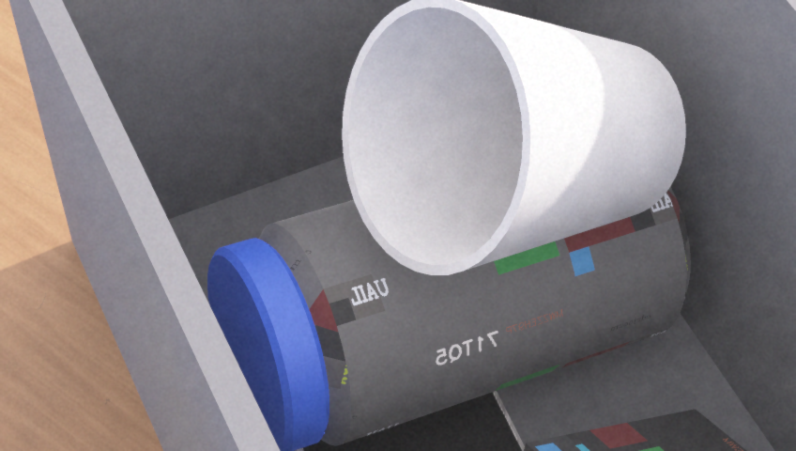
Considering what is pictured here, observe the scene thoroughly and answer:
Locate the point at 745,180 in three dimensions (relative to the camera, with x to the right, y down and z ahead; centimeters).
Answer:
(11.0, -1.4, 48.9)

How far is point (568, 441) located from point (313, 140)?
0.172m

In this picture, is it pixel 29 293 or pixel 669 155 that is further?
pixel 29 293

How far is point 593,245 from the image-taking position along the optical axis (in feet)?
1.629

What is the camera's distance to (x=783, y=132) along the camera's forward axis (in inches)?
18.01

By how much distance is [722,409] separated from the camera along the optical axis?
545 millimetres

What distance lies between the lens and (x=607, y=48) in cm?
45.4

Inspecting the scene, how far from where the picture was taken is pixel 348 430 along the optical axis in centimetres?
48.0

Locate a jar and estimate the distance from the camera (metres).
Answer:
(423, 336), 0.475 metres

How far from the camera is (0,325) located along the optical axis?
1.847 feet

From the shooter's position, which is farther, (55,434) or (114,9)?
(55,434)

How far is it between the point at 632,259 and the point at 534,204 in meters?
0.097

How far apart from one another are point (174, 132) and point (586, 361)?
0.169 m

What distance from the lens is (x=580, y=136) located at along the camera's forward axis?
0.423m

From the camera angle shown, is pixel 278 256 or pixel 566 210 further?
pixel 278 256

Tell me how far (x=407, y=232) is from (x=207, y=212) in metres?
0.154

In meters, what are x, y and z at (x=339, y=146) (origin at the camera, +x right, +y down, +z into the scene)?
(-0.023, -0.031, 0.602)

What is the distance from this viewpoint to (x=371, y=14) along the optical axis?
1.806 feet
